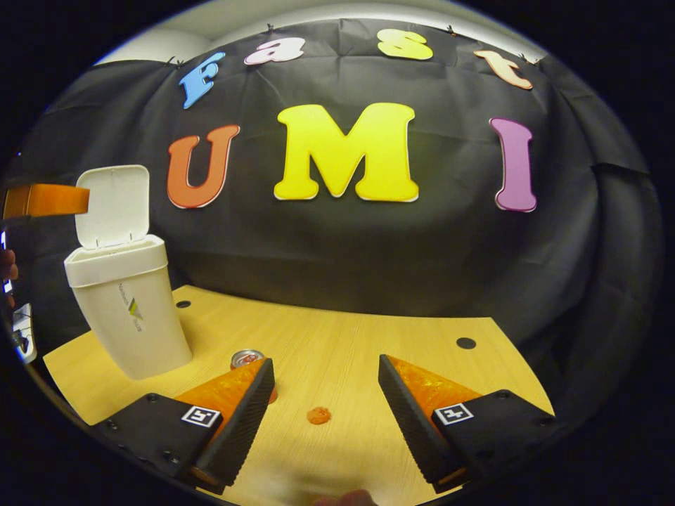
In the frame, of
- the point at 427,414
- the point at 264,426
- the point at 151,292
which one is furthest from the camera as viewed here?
the point at 151,292

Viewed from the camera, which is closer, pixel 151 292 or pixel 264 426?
pixel 264 426

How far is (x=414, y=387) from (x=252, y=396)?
0.086 meters

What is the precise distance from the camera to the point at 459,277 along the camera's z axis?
22.27 inches

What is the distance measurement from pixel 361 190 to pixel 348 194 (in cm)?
3.5

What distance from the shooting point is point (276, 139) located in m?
0.539

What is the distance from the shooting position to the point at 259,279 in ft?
2.158

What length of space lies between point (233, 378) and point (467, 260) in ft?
2.001

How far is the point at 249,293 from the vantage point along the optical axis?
2.271 feet

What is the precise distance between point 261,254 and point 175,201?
40.7 centimetres

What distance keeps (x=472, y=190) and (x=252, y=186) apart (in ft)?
1.933

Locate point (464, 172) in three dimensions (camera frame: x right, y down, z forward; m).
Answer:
(0.325, -0.235, 0.479)

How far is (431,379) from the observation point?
0.103 m

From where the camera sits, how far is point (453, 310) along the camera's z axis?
607mm

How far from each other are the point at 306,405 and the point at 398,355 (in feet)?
0.824

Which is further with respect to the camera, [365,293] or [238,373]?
[365,293]

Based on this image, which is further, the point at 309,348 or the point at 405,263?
the point at 405,263

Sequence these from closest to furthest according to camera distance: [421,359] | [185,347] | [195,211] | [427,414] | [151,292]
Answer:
[427,414] < [151,292] < [185,347] < [421,359] < [195,211]

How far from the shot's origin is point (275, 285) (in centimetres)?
65.9

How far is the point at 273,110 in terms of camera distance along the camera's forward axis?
0.522 meters

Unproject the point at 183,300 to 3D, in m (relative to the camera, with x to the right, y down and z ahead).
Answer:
(-0.526, 0.181, 0.632)

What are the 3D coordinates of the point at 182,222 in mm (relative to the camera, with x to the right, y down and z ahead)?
(-524, -123, 633)

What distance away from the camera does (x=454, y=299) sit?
23.32 inches
